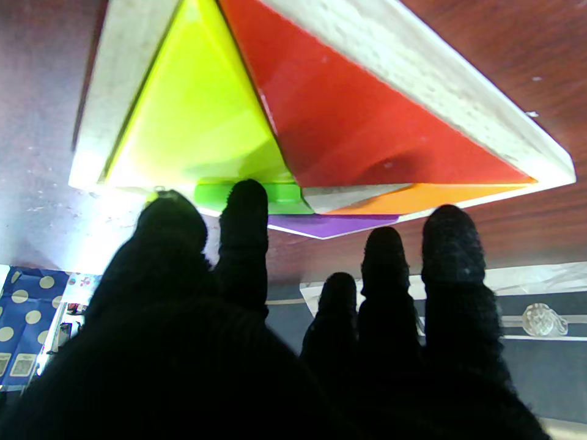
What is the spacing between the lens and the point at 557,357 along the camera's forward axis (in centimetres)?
37.9

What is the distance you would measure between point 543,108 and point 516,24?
0.133ft

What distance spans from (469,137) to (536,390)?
0.437 m

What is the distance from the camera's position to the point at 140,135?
0.106 meters

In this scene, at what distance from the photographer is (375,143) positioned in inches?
4.10

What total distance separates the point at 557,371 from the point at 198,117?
0.481m

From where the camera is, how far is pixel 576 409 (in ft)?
1.173

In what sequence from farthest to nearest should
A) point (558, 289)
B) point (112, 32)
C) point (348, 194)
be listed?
1. point (558, 289)
2. point (348, 194)
3. point (112, 32)

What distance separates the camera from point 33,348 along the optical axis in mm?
686

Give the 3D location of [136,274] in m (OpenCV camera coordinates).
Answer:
(-0.033, 0.011, 0.072)

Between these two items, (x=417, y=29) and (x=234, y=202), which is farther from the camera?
(x=234, y=202)

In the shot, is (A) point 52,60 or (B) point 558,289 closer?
(A) point 52,60

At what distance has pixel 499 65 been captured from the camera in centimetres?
8.7

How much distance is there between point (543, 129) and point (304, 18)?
99 millimetres

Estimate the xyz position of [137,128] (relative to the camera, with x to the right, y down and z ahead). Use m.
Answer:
(-0.048, -0.028, 0.103)

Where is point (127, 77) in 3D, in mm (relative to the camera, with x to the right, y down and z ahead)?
(-40, -35, 81)

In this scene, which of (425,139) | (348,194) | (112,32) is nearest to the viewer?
(112,32)

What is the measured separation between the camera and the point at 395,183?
5.27 inches

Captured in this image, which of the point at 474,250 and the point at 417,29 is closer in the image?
the point at 417,29

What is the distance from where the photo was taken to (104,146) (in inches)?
4.58

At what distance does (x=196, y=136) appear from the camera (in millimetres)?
105

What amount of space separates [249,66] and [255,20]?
0.012m

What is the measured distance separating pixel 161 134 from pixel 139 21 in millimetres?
42
